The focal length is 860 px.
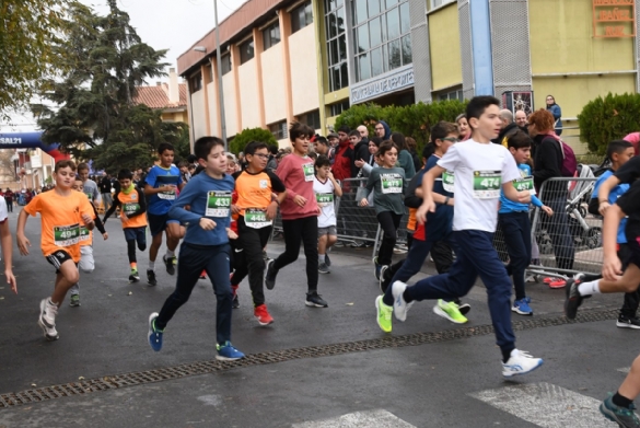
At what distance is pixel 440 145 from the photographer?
884 centimetres

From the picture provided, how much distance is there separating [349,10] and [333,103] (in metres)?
4.73

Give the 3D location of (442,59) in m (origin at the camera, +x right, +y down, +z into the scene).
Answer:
(4.12, -5.18, 28.96)

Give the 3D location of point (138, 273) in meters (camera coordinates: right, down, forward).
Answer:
(-2.77, 0.90, 13.27)

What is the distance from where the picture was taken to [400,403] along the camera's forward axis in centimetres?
532

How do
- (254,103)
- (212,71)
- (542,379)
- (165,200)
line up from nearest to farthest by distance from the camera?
(542,379) < (165,200) < (254,103) < (212,71)

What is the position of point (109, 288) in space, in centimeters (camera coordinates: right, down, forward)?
(-291, 103, 1204)

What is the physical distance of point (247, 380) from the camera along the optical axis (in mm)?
6181

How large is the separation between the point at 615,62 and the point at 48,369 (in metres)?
24.9

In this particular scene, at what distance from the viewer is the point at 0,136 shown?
205 feet

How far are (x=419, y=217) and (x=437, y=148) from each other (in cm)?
289

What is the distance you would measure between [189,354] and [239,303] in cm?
264

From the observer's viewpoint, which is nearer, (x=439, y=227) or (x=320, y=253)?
(x=439, y=227)

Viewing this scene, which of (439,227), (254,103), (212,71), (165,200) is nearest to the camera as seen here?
(439,227)

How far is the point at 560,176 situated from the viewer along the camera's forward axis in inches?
397

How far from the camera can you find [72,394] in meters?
6.07

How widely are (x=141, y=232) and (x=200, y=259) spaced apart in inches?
247

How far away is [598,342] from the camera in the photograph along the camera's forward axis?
22.4 feet

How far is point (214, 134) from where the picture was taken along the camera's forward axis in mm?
60255

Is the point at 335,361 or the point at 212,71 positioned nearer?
the point at 335,361

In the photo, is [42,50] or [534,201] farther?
[42,50]

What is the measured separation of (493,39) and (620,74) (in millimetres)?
4661

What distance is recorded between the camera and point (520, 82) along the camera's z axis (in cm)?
2721
